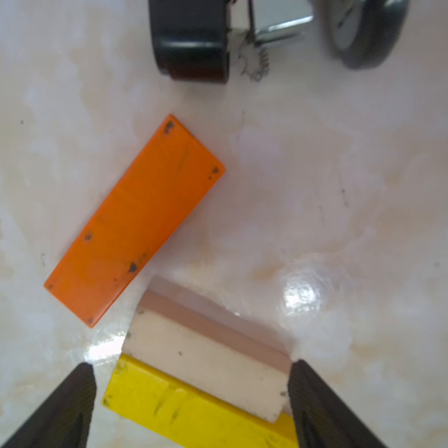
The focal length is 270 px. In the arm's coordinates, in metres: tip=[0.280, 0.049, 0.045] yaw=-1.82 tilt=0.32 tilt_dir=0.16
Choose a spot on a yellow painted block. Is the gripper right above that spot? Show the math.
Yellow painted block: pixel (192, 415)
Spot straight below the gripper: (195, 341)
Error right in the image: about -0.001 m
Error up in the image: about -0.033 m
Image right, in the arm's axes = (cos(yaw), sin(yaw)) = (cos(-1.82), sin(-1.82)) = (-0.247, -0.969)
Image up, in the arm's axes = (-sin(yaw), cos(yaw)) = (0.969, -0.247)
Move = error right * image right + error up * image up = -0.001 * (-0.247, -0.969) + (-0.033) * (0.969, -0.247) = (-0.032, 0.009) m
Target = tip + move = (0.280, 0.049) + (-0.032, 0.009) = (0.248, 0.058) m
Distance to move = sqrt((-0.032)^2 + 0.009^2) = 0.033 m
Lined up (within 0.02 m)? 0.033 >= 0.02, so no
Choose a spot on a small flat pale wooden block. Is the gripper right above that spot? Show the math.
Small flat pale wooden block: pixel (207, 364)
Spot straight below the gripper: (195, 341)
Error right in the image: about 0.005 m
Error up in the image: about -0.009 m
Image right, in the arm's axes = (cos(yaw), sin(yaw)) = (cos(-1.82), sin(-1.82)) = (-0.247, -0.969)
Image up, in the arm's axes = (-sin(yaw), cos(yaw)) = (0.969, -0.247)
Move = error right * image right + error up * image up = 0.005 * (-0.247, -0.969) + (-0.009) * (0.969, -0.247) = (-0.010, -0.003) m
Target = tip + move = (0.280, 0.049) + (-0.010, -0.003) = (0.270, 0.046) m
Distance to move = sqrt((-0.010)^2 + (-0.003)^2) = 0.010 m
Lined up (within 0.02 m)? 0.010 < 0.02, so yes
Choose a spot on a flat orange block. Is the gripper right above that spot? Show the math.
Flat orange block: pixel (135, 220)
Spot straight below the gripper: (195, 341)
Error right in the image: about -0.025 m
Error up in the image: about 0.049 m
Image right, in the arm's axes = (cos(yaw), sin(yaw)) = (cos(-1.82), sin(-1.82)) = (-0.247, -0.969)
Image up, in the arm's axes = (-sin(yaw), cos(yaw)) = (0.969, -0.247)
Move = error right * image right + error up * image up = -0.025 * (-0.247, -0.969) + 0.049 * (0.969, -0.247) = (0.054, 0.012) m
Target = tip + move = (0.280, 0.049) + (0.054, 0.012) = (0.334, 0.061) m
Distance to move = sqrt(0.054^2 + 0.012^2) = 0.055 m
Lined up (within 0.02 m)? 0.055 >= 0.02, so no
